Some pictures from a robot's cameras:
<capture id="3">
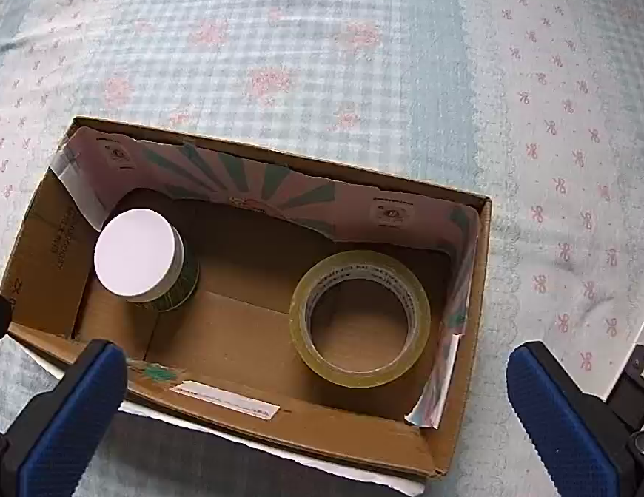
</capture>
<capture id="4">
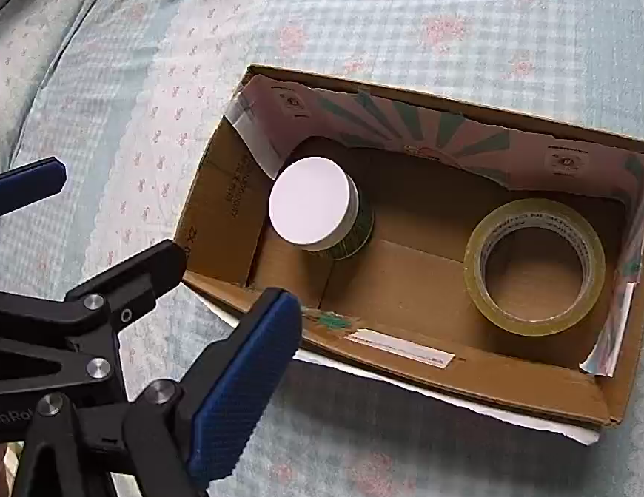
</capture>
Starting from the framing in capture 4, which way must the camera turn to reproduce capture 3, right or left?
right

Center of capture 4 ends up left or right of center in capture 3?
left

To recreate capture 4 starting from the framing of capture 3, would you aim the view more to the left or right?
left

